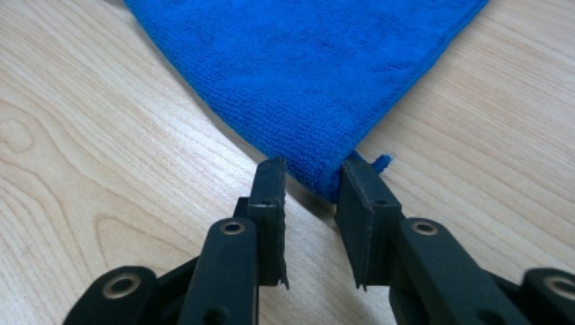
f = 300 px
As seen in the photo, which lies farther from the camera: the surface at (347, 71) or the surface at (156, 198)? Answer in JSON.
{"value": "surface at (347, 71)"}
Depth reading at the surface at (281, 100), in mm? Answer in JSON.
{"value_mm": 125}
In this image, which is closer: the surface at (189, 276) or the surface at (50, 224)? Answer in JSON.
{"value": "surface at (189, 276)"}
